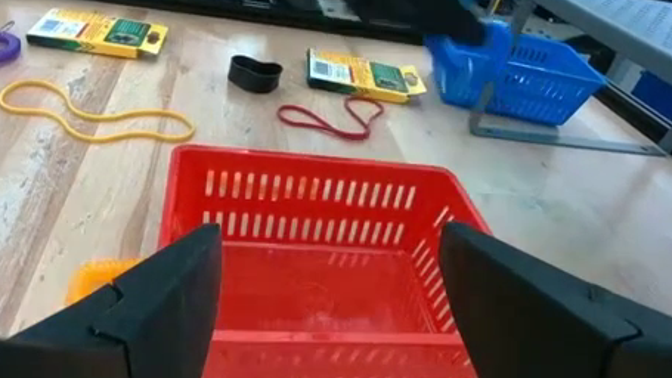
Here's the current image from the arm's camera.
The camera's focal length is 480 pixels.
Q1. hand lined up w/ the basket located at (316, 260) to within 40 mm? Answer yes or no.
A1. no

Q2. Looking down the gripper's axis, how far ahead of the tips is the basket located at (316, 260) in mm?
A2. 138

